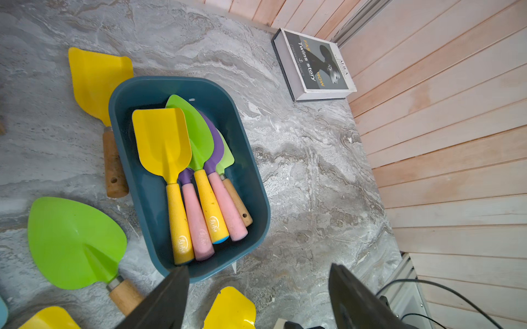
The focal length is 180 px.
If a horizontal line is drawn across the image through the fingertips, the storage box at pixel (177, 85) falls above it.
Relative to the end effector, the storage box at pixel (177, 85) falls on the left.
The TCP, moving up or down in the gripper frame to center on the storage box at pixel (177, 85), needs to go 0.068 m up.
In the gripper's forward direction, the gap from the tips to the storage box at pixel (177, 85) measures 0.229 m.
